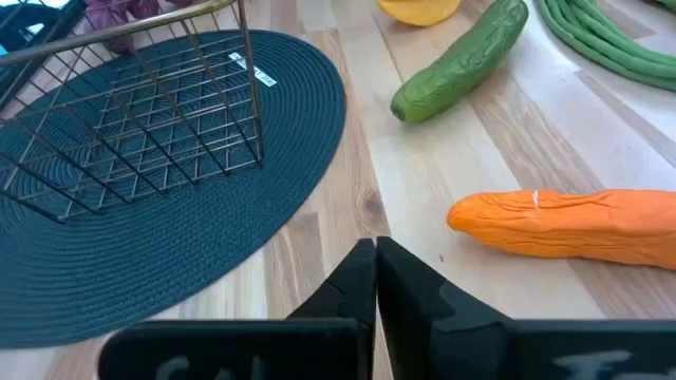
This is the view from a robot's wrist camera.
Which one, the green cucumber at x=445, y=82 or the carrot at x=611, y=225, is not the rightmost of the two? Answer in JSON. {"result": "the green cucumber"}
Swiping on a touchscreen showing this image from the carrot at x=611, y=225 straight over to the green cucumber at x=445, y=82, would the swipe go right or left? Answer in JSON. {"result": "left"}
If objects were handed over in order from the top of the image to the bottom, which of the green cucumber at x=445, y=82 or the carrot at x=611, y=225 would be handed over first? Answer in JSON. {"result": "the green cucumber"}
